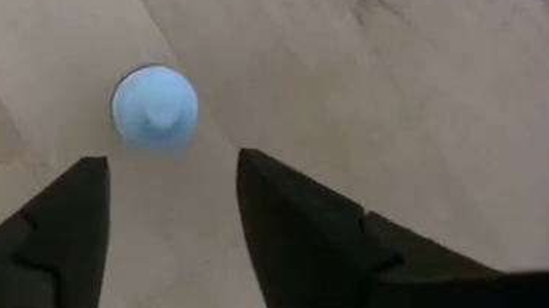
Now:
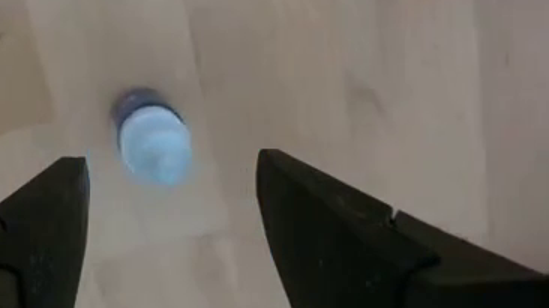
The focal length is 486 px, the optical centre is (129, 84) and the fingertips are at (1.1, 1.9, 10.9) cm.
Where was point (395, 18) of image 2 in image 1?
out of view
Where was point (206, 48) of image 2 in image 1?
[168, 17]
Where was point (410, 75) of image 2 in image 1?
out of view
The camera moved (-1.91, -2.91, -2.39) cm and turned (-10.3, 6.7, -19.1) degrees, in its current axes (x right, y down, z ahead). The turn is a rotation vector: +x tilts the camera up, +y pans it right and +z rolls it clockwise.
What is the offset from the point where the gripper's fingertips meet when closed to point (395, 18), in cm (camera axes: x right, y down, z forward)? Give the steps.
Match in image 1: out of view, so can't triangulate
Depth ≈ 15.5 cm
Right of the camera = (x - centre x) * depth / focal length = (395 - 129) * 15.5 / 486 = 8.5 cm
Down from the camera = (y - centre y) * depth / focal length = (18 - 84) * 15.5 / 486 = -2.1 cm
From the fingertips = (right, down, depth) - fingertips = (8.5, -2.1, 15.5) - (1.1, 1.9, 10.9) = (7.4, -4.0, 4.6) cm
If I closed now, would that point be between the fingertips? no
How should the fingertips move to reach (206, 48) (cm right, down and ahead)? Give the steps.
Match in image 1: (168, 17)
Lens distortion: small
With the camera's turn undone = (168, 17) rotated by (10.3, -6.7, 19.1) degrees = (148, -65)
Disparity in y = -65 - 48 = -113 px
Pixels from centre = -65 - 84 = -149 px
Depth = (focal length * move down - pixels from centre * move ahead) / disparity = (486 * (-2.91) - (-149) * (-2.39)) / (-113) = (-1414.26 - 356.11) / (-113) = -1770.37 / (-113) = 15.7 cm
Right of the camera = (x - centre x) * depth / focal length = (206 - 129) * 15.7 / 486 = 2.5 cm
Down from the camera = (y - centre y) * depth / focal length = (48 - 84) * 15.7 / 486 = -1.2 cm
From the fingertips = (right, down, depth) - fingertips = (2.5, -1.2, 15.7) - (1.1, 1.9, 10.9) = (1.4, -3.1, 4.8) cm
If I closed now, would that point be between the fingertips? no
